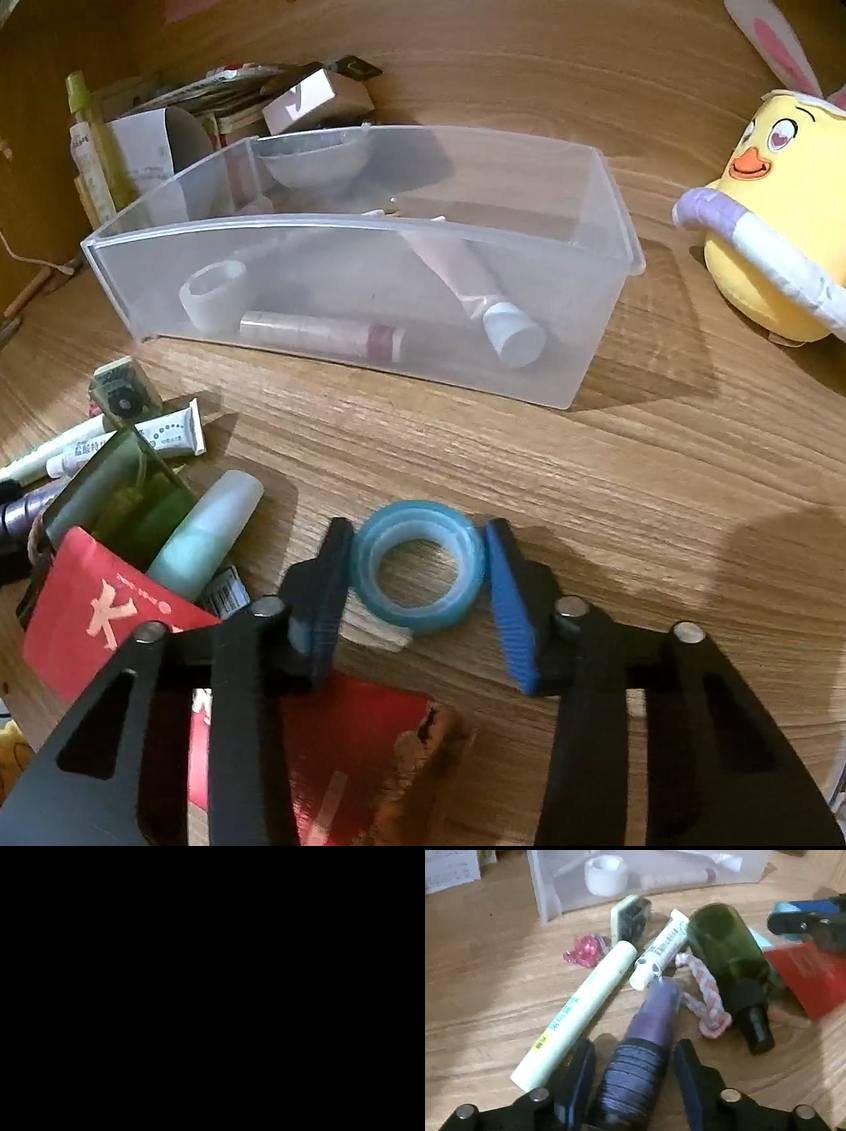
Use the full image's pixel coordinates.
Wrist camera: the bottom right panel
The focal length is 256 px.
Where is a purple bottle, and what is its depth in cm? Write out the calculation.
Pixel: (636, 1046)
Edge pixels: (615, 1049), (667, 1069)
Size in pixels = √((667 - 615)² + (1069 - 1049)²) = 56 px
Real size ≈ 2.5 cm
Distance from the camera = focal length · real size / size in pixels = 256 · 2.5 / 56 = 11.4 cm
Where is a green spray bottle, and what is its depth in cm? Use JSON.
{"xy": [727, 951], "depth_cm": 13.0}
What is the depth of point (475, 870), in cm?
24.0
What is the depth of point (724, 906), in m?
0.150
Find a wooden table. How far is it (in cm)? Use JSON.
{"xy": [449, 1013], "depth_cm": 13.7}
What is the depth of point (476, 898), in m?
0.223
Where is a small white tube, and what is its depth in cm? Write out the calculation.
Pixel: (661, 951)
Edge pixels: (649, 944), (672, 960)
Size in pixels = √((672 - 649)² + (960 - 944)²) = 28 px
Real size ≈ 1.7 cm
Distance from the camera = focal length · real size / size in pixels = 256 · 1.7 / 28 = 15.5 cm
